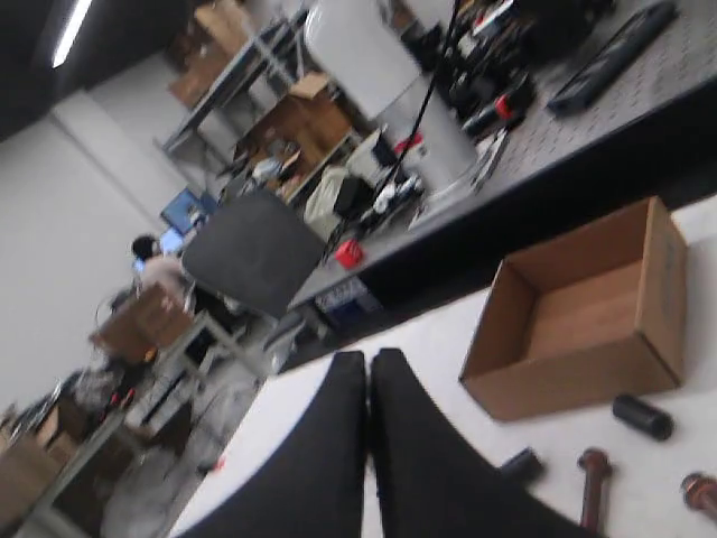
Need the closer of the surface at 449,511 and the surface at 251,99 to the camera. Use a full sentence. Looking at the surface at 449,511 and the surface at 251,99, what sits nearer the lens is the surface at 449,511.
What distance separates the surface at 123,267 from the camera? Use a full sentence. The surface at 123,267 sits 3.63 meters from the camera.
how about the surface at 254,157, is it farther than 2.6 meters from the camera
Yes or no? yes
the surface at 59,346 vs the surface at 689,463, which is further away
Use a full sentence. Of the surface at 59,346 and the surface at 689,463, the camera is farther from the surface at 59,346.
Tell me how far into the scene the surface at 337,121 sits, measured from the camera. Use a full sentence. The z-distance from the camera to the surface at 337,121 is 3.27 meters.
